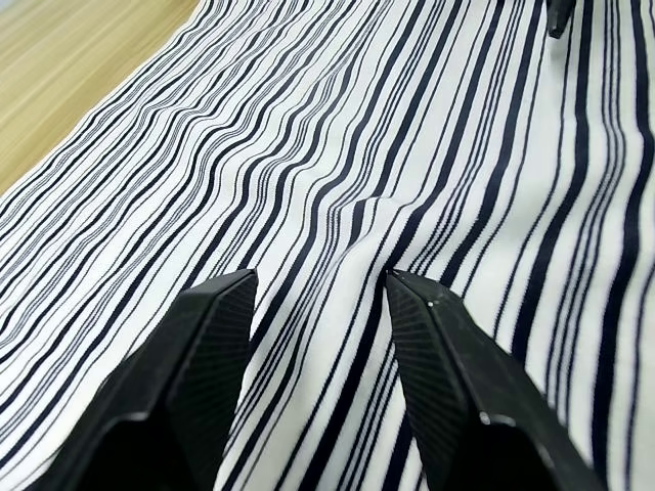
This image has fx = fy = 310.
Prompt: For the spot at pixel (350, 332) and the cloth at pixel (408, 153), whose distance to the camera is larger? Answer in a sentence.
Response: Between the cloth at pixel (408, 153) and the spot at pixel (350, 332), the one that lies farther from the camera is the cloth at pixel (408, 153).

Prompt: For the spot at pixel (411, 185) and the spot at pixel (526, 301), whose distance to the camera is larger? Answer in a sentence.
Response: Between the spot at pixel (526, 301) and the spot at pixel (411, 185), the one that lies farther from the camera is the spot at pixel (411, 185).

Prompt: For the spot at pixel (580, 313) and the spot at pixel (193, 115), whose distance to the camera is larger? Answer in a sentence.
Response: Between the spot at pixel (193, 115) and the spot at pixel (580, 313), the one that lies farther from the camera is the spot at pixel (193, 115).

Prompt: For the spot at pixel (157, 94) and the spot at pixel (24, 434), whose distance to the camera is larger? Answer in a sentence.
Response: Between the spot at pixel (24, 434) and the spot at pixel (157, 94), the one that lies farther from the camera is the spot at pixel (157, 94).

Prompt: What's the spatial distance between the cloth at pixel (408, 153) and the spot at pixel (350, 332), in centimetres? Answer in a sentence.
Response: The cloth at pixel (408, 153) and the spot at pixel (350, 332) sit about 8.3 centimetres from each other.

